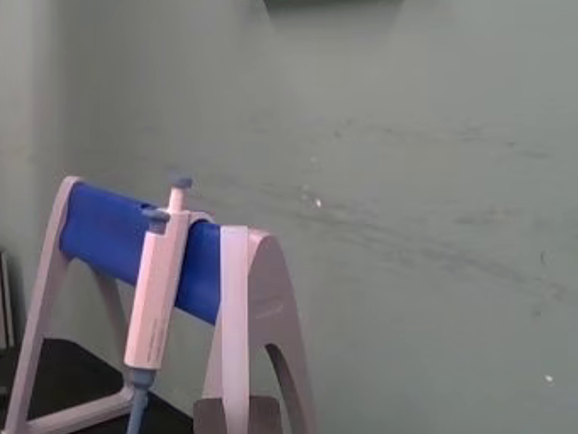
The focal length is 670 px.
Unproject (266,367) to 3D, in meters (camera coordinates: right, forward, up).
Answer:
(-0.036, 1.029, -0.226)

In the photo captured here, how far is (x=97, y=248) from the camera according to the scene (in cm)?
60.2

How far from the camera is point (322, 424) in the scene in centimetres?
98.6

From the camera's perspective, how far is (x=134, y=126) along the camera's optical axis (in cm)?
119.4

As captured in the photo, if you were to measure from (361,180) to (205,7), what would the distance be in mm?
380

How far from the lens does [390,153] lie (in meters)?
0.821

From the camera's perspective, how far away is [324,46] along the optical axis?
0.862 meters

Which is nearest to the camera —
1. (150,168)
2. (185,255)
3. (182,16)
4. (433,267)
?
(185,255)

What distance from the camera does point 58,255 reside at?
0.647 m

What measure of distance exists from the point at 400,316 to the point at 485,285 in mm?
124

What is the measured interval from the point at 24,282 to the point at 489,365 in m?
1.276

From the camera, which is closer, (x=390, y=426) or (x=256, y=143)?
(x=390, y=426)

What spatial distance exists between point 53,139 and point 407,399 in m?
0.961

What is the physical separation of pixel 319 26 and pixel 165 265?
483mm

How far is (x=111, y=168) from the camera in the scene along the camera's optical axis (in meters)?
1.278

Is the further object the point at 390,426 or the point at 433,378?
the point at 390,426

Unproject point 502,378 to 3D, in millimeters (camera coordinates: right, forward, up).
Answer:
(229, 774, -175)

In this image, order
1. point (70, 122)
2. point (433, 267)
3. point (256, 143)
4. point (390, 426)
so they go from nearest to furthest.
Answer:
point (433, 267)
point (390, 426)
point (256, 143)
point (70, 122)

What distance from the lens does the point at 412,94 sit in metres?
0.787

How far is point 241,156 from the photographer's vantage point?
100.6 centimetres

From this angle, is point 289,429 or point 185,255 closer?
point 185,255

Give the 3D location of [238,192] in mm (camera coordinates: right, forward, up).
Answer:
(-79, 1026, 38)

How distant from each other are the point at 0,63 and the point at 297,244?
1041 millimetres
